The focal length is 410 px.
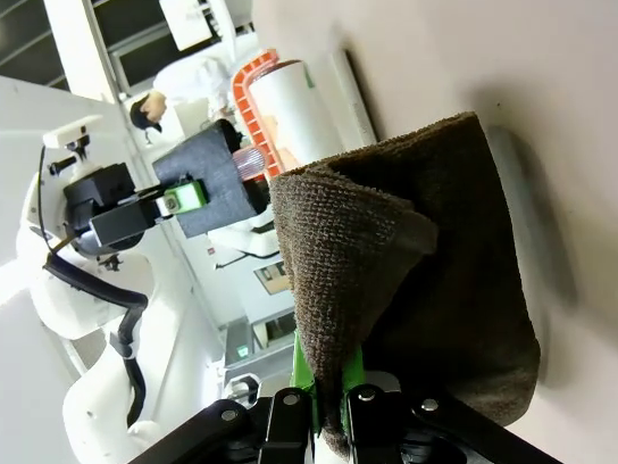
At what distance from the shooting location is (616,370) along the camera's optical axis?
0.371ft

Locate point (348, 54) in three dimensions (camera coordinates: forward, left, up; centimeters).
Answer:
(27.5, -2.8, 12.6)

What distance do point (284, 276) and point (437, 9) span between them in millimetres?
3099

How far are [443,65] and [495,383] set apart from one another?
0.438 feet

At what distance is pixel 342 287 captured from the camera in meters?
0.120

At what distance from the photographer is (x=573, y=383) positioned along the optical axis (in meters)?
0.146

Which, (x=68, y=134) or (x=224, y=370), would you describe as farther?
(x=224, y=370)

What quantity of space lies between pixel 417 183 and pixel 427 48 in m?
0.074

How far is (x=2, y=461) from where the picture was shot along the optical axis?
1.353 meters

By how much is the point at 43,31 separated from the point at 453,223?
6586 millimetres

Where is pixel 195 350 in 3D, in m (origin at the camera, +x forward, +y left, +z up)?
(4.760, 1.368, -1.439)

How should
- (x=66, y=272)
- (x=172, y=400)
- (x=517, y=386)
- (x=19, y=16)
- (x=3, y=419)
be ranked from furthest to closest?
1. (x=19, y=16)
2. (x=172, y=400)
3. (x=3, y=419)
4. (x=66, y=272)
5. (x=517, y=386)

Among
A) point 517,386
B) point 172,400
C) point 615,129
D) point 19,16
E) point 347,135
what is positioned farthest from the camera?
point 19,16

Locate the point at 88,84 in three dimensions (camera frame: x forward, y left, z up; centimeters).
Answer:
(491.8, 306.2, 202.1)

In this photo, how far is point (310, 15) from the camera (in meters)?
0.319

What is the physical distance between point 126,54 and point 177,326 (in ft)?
12.625

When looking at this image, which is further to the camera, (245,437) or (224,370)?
(224,370)

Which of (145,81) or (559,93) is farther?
(145,81)

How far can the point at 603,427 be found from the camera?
4.98 inches

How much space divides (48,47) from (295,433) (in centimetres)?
648.4

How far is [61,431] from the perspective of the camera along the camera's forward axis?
1917mm

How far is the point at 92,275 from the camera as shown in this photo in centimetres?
40.1

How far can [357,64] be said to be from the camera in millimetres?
269
